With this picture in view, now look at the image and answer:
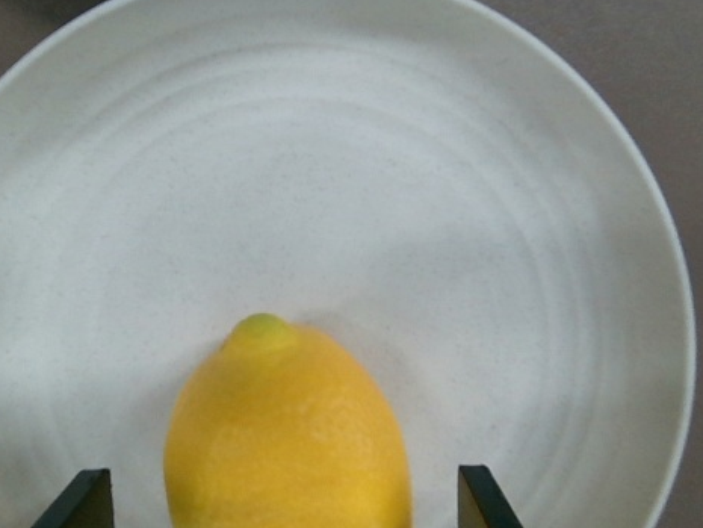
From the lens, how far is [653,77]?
0.19 meters

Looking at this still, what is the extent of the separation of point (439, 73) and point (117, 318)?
12.7cm

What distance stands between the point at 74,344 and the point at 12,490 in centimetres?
4.7

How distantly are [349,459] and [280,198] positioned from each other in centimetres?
8.3

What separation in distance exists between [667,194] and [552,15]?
2.76 inches

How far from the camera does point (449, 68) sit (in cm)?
17.4

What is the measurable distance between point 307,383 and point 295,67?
0.309ft

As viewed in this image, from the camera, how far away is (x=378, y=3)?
0.530ft

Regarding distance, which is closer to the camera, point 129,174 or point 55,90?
point 55,90

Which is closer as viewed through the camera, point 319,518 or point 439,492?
point 319,518

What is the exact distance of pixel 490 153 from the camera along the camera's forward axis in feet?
0.61

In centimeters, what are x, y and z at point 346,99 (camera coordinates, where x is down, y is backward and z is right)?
(-5.1, -18.2, -0.2)

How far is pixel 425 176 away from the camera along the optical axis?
188 mm

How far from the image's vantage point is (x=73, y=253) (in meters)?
0.18

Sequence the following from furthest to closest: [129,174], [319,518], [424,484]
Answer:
[424,484] > [129,174] > [319,518]

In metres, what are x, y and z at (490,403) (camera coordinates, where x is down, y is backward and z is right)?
(0.046, -0.197, 0.046)

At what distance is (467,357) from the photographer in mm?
195

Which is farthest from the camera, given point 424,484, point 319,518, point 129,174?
point 424,484

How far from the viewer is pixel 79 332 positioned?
0.18 meters

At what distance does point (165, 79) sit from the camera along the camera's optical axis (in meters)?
0.17

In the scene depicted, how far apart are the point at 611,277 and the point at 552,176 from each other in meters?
0.04

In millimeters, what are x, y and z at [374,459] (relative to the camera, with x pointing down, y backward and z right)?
(51, -152, 6)
